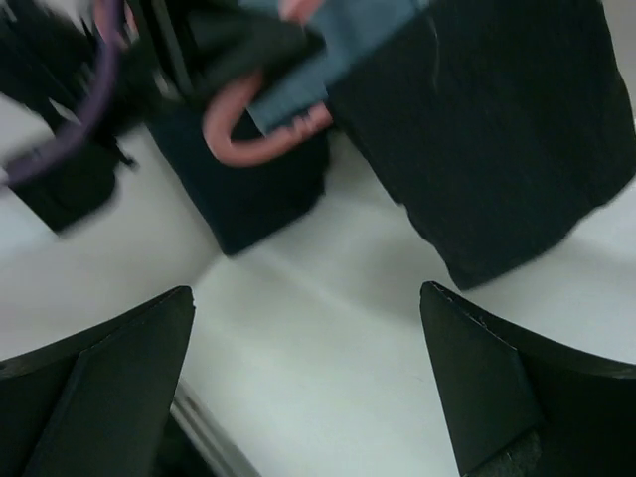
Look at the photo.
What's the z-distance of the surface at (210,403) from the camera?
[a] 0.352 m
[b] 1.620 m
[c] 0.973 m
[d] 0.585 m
[d]
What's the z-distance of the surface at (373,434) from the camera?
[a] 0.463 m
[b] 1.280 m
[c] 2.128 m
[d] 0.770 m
[a]
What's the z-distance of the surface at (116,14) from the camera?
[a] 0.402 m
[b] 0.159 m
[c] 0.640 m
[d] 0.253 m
[d]
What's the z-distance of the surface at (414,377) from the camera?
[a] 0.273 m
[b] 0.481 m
[b]
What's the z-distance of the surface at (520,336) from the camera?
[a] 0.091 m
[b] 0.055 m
[a]
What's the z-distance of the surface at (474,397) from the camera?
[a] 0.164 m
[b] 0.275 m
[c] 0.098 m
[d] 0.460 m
[c]
